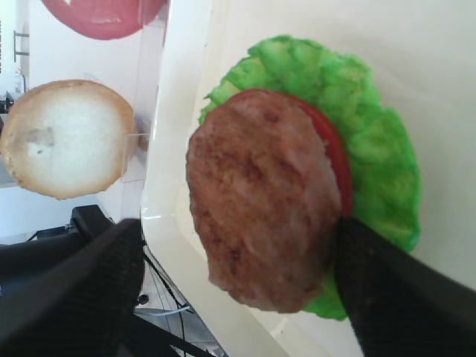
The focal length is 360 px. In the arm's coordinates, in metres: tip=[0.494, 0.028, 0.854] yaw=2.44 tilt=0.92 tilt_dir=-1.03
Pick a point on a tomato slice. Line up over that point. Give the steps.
Tomato slice: at (335, 152)
Spot straight below the gripper: (253, 237)
Gap right in the picture: about 0.011 m
Gap up in the picture: about 0.029 m
Picture right, in the arm's axes = (cos(yaw), sin(yaw)) = (cos(2.44), sin(2.44)) = (-0.764, 0.645)
Picture up, in the arm's axes = (-sin(yaw), cos(yaw)) = (-0.645, -0.764)
Move = gap right * picture right + gap up * picture up = 0.011 * (-0.764, 0.645) + 0.029 * (-0.645, -0.764) = (-0.027, -0.015) m
Goal = tip + move = (0.494, 0.028) + (-0.027, -0.015) = (0.467, 0.013) m
Length of the move = sqrt((-0.027)^2 + (-0.015)^2) = 0.031 m
Lined up to begin with (within 0.02 m)? 0.031 >= 0.02, so no
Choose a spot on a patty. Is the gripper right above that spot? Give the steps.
Patty: at (261, 216)
Spot straight below the gripper: (253, 237)
Gap right in the picture: about 0.003 m
Gap up in the picture: about 0.008 m
Picture right, in the arm's axes = (cos(yaw), sin(yaw)) = (cos(2.44), sin(2.44)) = (-0.764, 0.645)
Picture up, in the arm's axes = (-sin(yaw), cos(yaw)) = (-0.645, -0.764)
Move = gap right * picture right + gap up * picture up = 0.003 * (-0.764, 0.645) + 0.008 * (-0.645, -0.764) = (-0.007, -0.004) m
Goal = tip + move = (0.494, 0.028) + (-0.007, -0.004) = (0.487, 0.024) m
Length of the move = sqrt((-0.007)^2 + (-0.004)^2) = 0.008 m
Lined up (within 0.02 m)? 0.008 < 0.02, so yes
